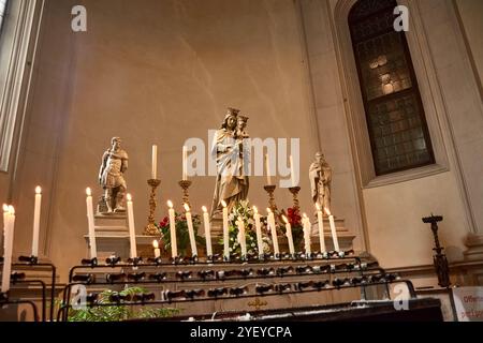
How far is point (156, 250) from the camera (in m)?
2.670
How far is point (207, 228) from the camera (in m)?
2.748
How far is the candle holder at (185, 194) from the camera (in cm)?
496.9
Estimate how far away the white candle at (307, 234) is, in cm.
331.4
